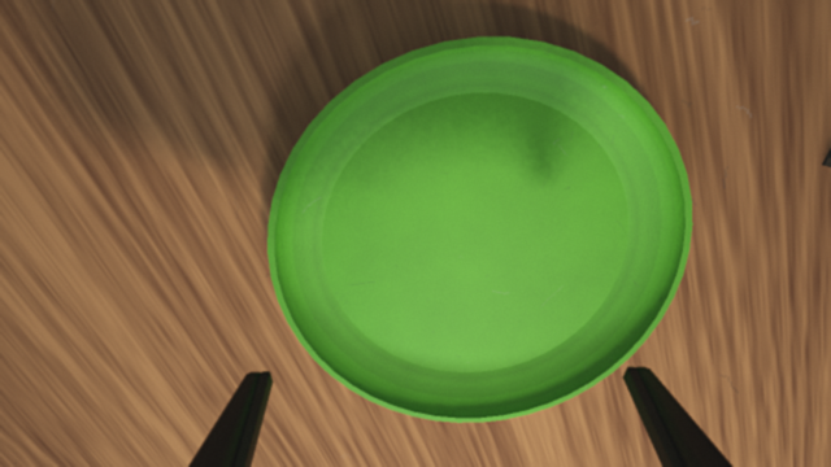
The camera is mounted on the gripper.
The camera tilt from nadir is 23 deg.
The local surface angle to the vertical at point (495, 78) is 67 deg.
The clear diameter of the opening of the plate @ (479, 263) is 12.8 cm.
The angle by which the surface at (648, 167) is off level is 30 deg.
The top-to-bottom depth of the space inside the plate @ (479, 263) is 1.0 cm.
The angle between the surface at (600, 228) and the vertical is 90 deg.
